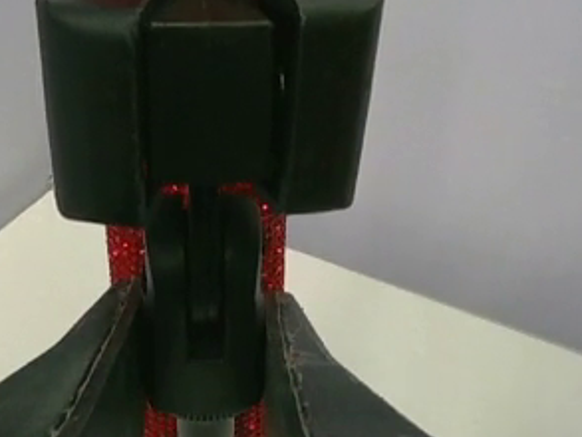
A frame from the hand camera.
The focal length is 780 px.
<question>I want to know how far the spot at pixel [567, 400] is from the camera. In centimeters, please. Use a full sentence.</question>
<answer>In this image, the depth of the spot at pixel [567, 400] is roughly 48.4 cm.</answer>
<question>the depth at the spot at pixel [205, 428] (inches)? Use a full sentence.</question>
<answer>Seen from the camera, the spot at pixel [205, 428] lies at a depth of 5.9 in.</answer>
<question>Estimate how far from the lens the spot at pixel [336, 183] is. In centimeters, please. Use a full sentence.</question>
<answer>The spot at pixel [336, 183] has a depth from the camera of 9.4 cm.</answer>
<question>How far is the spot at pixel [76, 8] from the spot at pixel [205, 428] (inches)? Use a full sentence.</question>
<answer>Going straight from the spot at pixel [76, 8] to the spot at pixel [205, 428] covers 3.6 in.</answer>
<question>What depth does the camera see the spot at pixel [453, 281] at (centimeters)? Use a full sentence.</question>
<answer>Measured from the camera, the spot at pixel [453, 281] is 57.9 cm away.</answer>
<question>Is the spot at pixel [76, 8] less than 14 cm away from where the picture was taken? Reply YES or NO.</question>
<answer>YES</answer>
